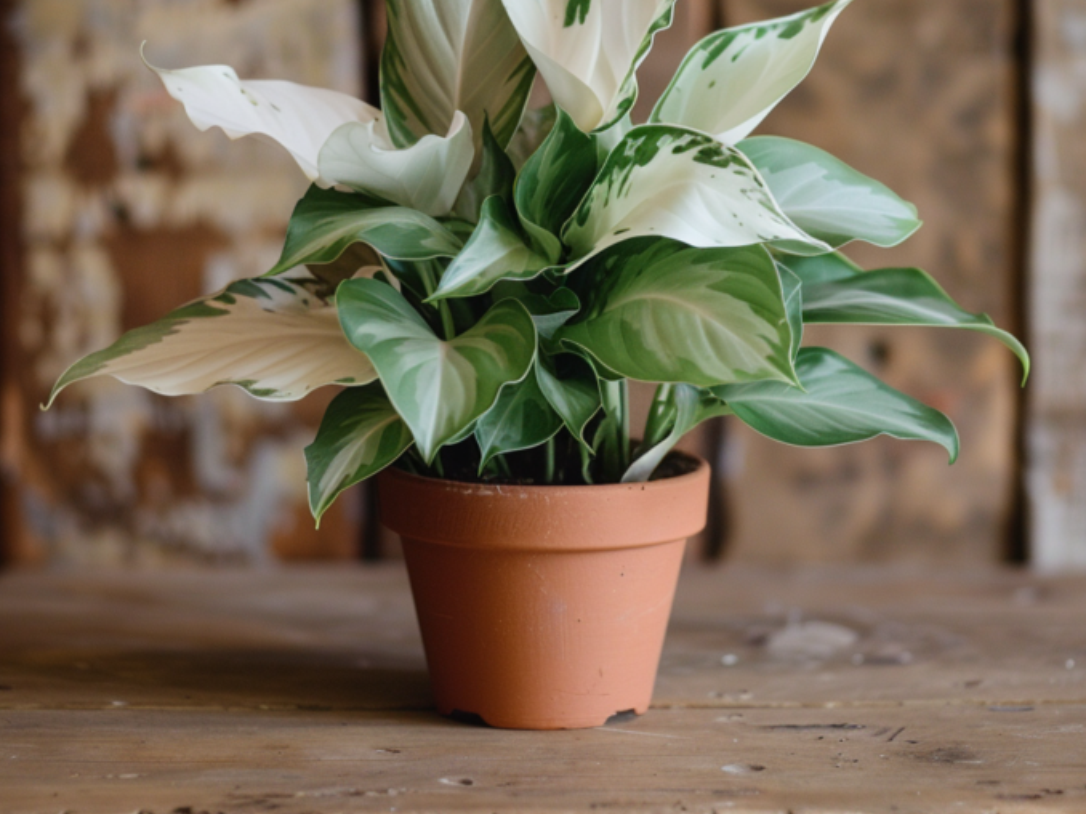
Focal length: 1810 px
For the log: distance between the terracotta pot near (542, 590) and the pot rim near (545, 511)?
(A) 1.4 inches (B) 2.9 inches
Answer: A
What's the terracotta pot near (542, 590)'s width?
(A) 7.3 inches (B) 4.1 inches
Answer: B
If I drew a straight line from the green and white leaf near (234, 345) to the potted plant near (550, 294), how long would it be?
(A) 2.7 inches (B) 5.1 inches
Answer: B
If I'm looking through this camera, how far away is the pot rim near (545, 511)?
(A) 28.0 inches (B) 194.6 inches (C) 53.4 inches (D) 101.9 inches
Answer: A
